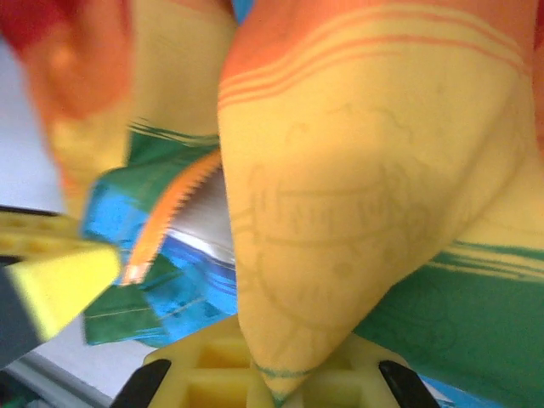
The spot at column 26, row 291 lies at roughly 119 millimetres from the camera.
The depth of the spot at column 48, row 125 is 234 millimetres.
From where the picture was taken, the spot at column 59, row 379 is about 311 millimetres away.
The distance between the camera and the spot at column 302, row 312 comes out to 59 millimetres.
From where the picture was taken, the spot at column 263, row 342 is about 61 millimetres away.
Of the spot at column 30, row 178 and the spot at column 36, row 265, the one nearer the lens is the spot at column 36, row 265.
